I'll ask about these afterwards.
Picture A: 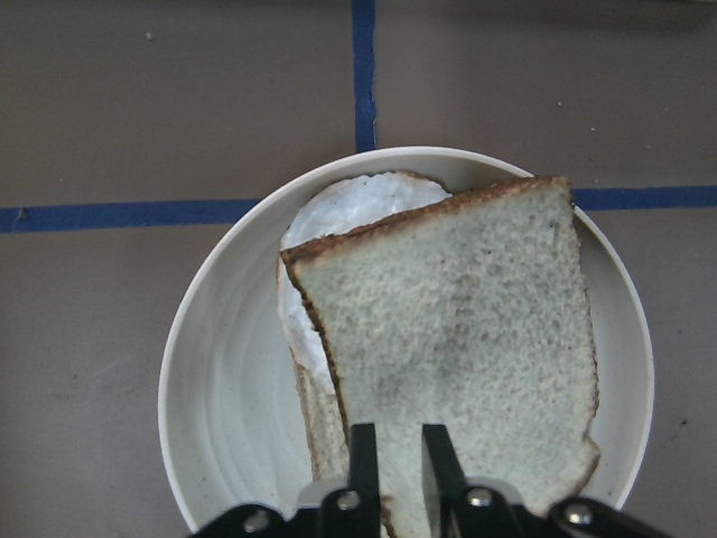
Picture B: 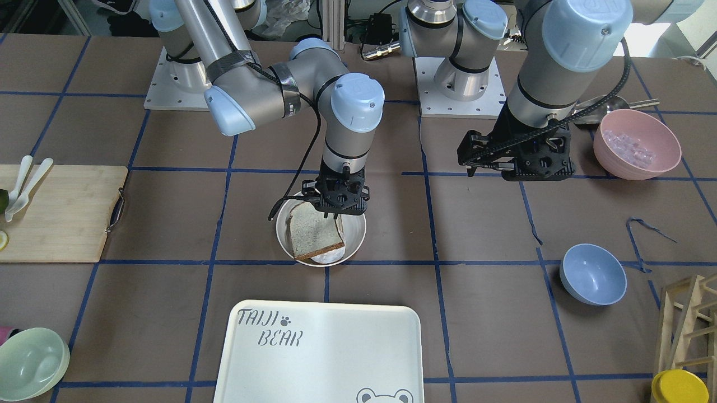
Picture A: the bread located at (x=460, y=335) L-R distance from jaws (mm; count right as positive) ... 23
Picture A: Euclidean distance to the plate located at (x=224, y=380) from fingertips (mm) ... 85
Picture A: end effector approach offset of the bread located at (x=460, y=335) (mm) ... 27
